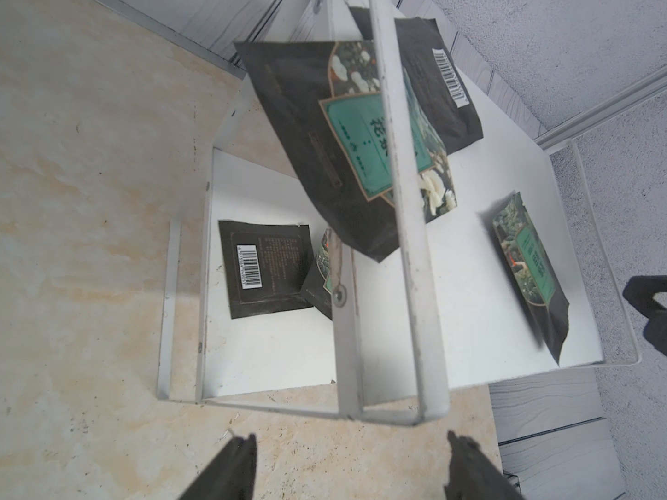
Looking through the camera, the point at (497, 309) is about sixteen centimetres away.
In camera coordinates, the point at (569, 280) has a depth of twenty-five centimetres.
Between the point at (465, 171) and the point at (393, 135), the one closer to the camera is the point at (393, 135).
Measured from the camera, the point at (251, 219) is twenty-eight centimetres away.
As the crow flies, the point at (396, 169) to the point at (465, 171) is twelve centimetres.
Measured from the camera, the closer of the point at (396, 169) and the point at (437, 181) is the point at (396, 169).
